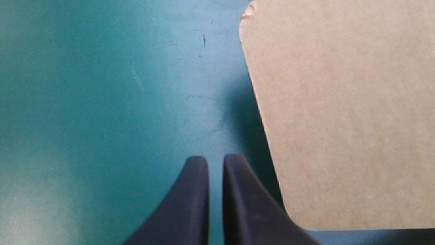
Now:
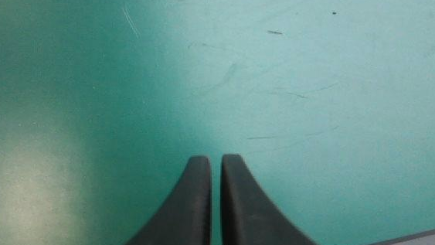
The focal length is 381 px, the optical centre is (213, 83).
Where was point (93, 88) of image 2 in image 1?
[103, 137]
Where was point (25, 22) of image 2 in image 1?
[45, 81]
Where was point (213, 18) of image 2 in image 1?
[207, 74]
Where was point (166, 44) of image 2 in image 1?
[167, 97]
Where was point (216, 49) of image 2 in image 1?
[211, 100]
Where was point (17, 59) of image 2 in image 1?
[36, 113]
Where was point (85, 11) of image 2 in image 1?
[97, 70]
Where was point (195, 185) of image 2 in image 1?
on the gripper
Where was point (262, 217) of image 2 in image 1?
on the gripper
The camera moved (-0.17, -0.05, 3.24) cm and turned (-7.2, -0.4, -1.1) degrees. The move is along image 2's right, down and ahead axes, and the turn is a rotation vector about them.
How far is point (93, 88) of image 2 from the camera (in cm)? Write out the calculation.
In image 1: (103, 137)
Lens distortion: small
With the camera's turn undone = (103, 137) rotated by (7.2, 0.4, 1.1) degrees = (106, 87)
Disparity in x = 106 - 93 = 13 px
Pixels from centre = 106 - 213 = -107 px
Depth = (focal length · move right - pixels from centre · move ahead) / disparity = (381 · (-0.17) - (-107) · 3.24) / 13 = (-64.77 - (-346.68)) / 13 = 281.91 / 13 = 21.7 cm
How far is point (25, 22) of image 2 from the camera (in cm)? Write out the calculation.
In image 1: (45, 81)
Lens distortion: small
With the camera's turn undone = (45, 81) rotated by (7.2, 0.4, 1.1) degrees = (47, 30)
Disparity in x = 47 - 25 = 22 px
Pixels from centre = 47 - 213 = -166 px
Depth = (focal length · move right - pixels from centre · move ahead) / disparity = (381 · (-0.17) - (-166) · 3.24) / 22 = (-64.77 - (-537.84)) / 22 = 473.07 / 22 = 21.5 cm
